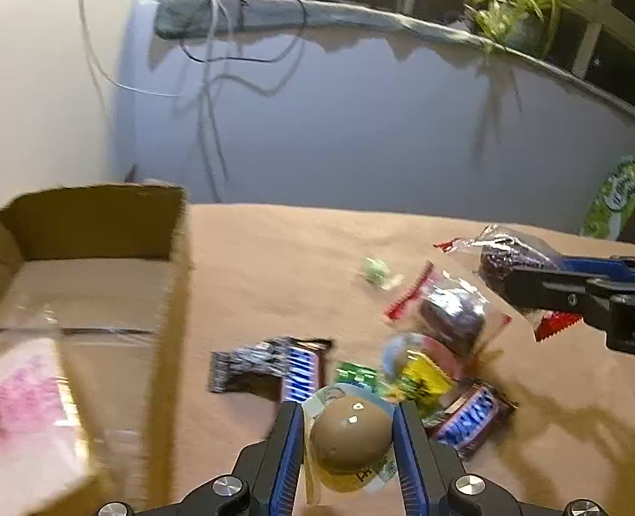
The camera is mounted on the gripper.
estimated depth of pixel <71, 478> (cm) = 11.4
farther of pixel <74, 196> and pixel <487, 461> = pixel <74, 196>
depth to pixel <74, 282> (cm) = 24.9
pixel <459, 103> depth value (cm) = 69.7
distance camera to pixel <41, 203> (cm) = 24.2
camera-to-pixel <91, 285> distance (cm) = 24.9
